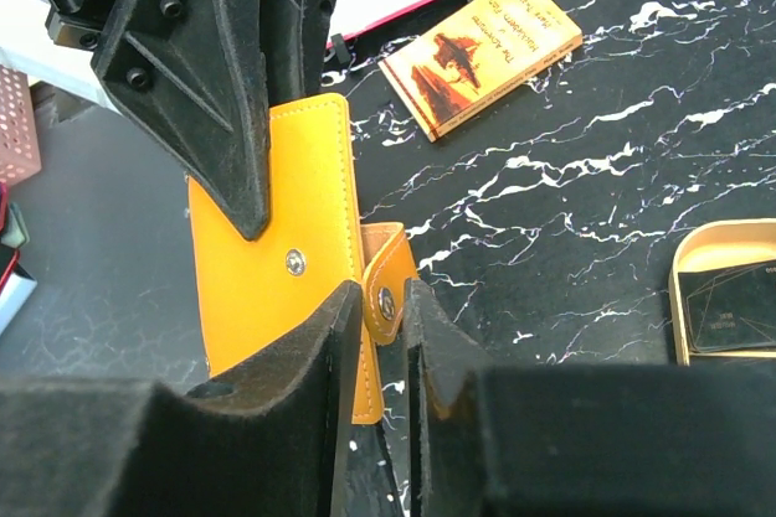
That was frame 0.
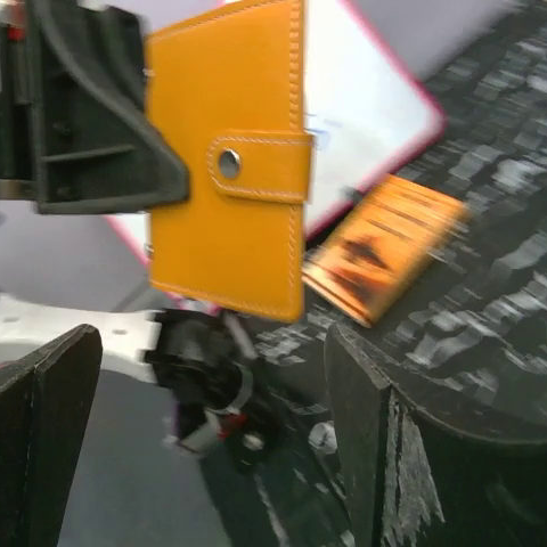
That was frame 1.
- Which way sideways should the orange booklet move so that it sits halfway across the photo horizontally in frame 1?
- left
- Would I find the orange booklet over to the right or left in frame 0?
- right
